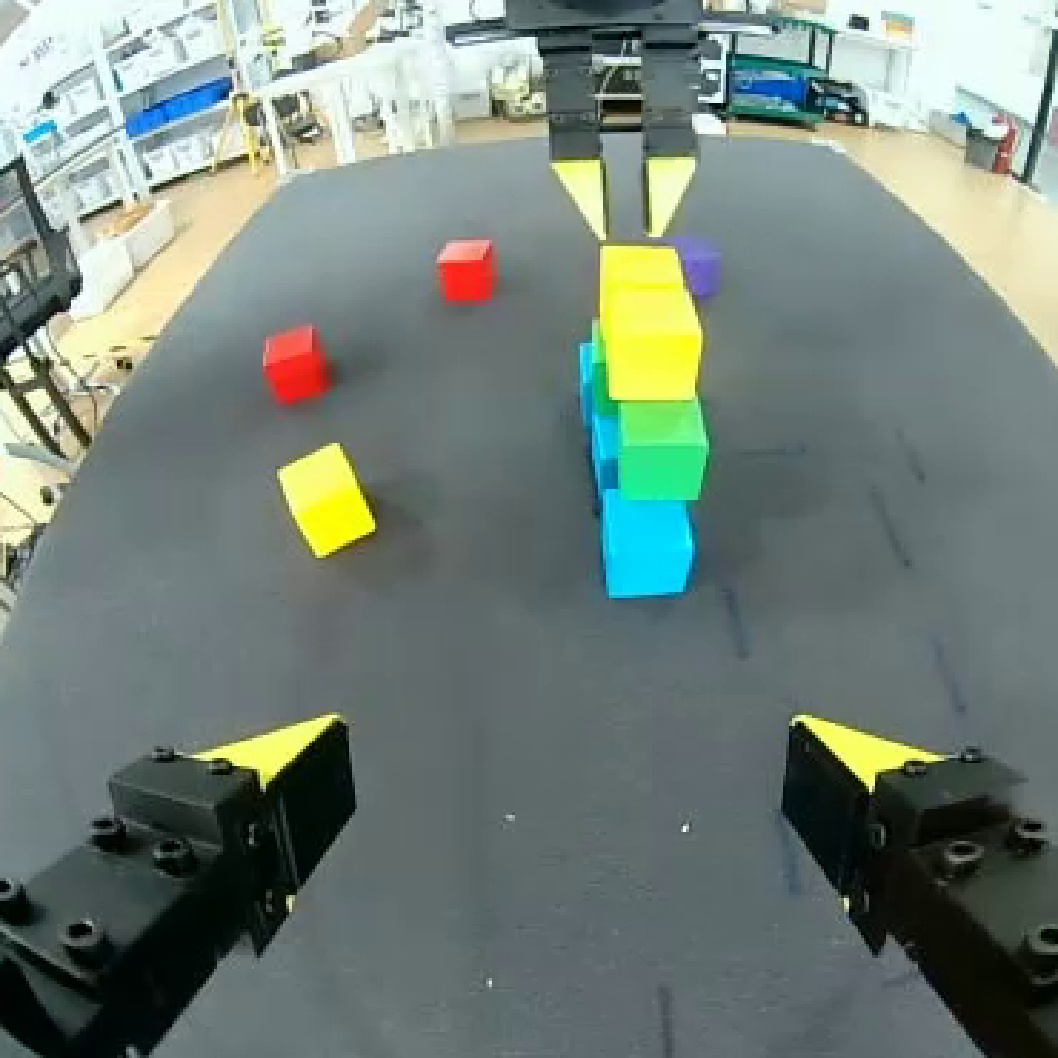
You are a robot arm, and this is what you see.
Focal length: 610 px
In reality, the blue cube at (644, 533) is 3.1cm wide.
The blue cube at (644, 533) appears at a camera distance of 21.3cm.
Seen from the camera, the purple cube at (701, 261) lies at a depth of 34.5cm.
